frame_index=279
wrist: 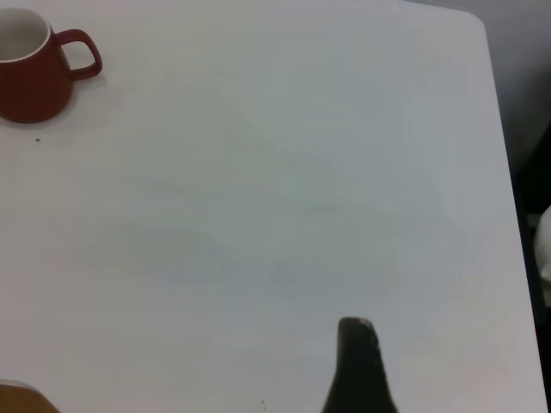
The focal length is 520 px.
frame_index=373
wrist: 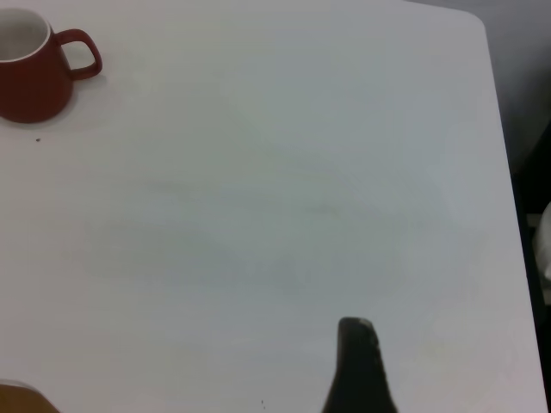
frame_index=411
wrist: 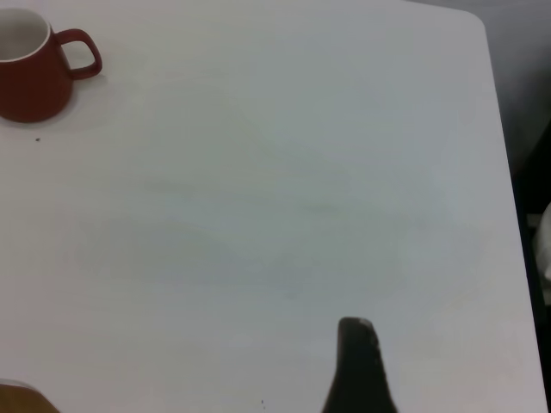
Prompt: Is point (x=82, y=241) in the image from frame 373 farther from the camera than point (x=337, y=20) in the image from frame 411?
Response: No.

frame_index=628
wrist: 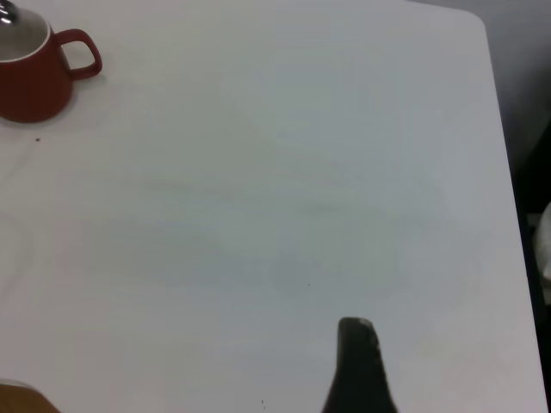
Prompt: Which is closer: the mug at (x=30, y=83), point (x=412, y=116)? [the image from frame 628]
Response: The mug at (x=30, y=83).

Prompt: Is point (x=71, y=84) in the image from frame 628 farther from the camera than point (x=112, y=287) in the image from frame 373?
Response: Yes.

